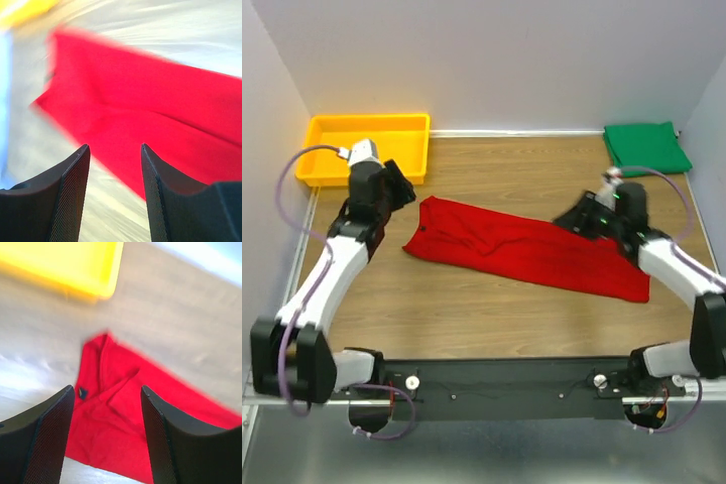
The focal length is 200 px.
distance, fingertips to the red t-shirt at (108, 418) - 19.9 centimetres
